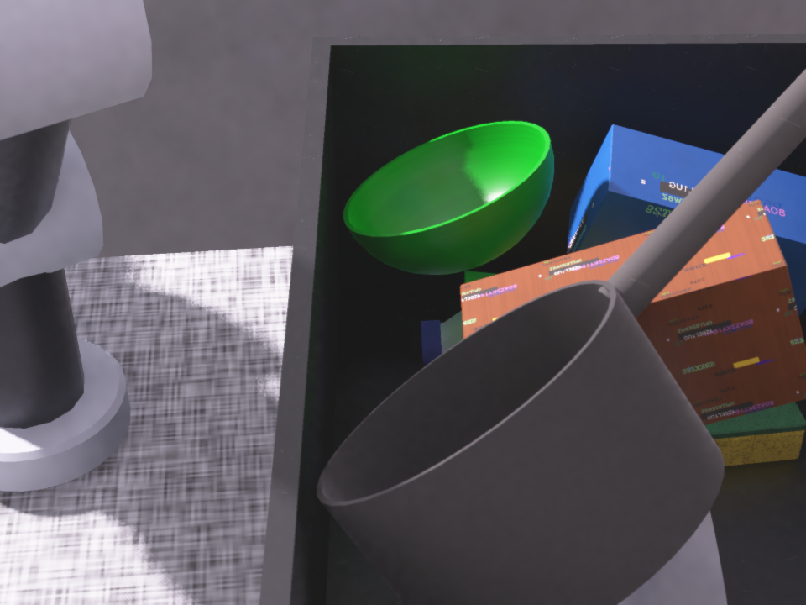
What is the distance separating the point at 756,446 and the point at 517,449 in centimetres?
40.0

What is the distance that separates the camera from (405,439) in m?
0.736

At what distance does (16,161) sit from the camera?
73.7 cm

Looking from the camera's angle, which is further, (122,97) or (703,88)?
(703,88)

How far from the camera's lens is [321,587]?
0.810m

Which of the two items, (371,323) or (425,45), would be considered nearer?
(425,45)

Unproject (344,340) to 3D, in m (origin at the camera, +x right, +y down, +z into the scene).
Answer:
(-0.043, 0.028, 1.049)

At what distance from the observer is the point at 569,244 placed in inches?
38.25

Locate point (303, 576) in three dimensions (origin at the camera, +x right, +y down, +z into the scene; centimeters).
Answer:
(-4.6, 12.7, 65.6)

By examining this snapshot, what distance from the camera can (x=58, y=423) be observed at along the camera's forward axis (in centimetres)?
93.1

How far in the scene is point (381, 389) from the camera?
100.6cm

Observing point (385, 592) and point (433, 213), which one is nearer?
point (385, 592)

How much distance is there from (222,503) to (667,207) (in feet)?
1.137

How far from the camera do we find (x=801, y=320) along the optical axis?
3.500ft

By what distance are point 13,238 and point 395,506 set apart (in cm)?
34.5

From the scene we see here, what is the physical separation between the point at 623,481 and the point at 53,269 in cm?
42.8

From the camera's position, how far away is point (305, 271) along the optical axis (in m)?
0.753
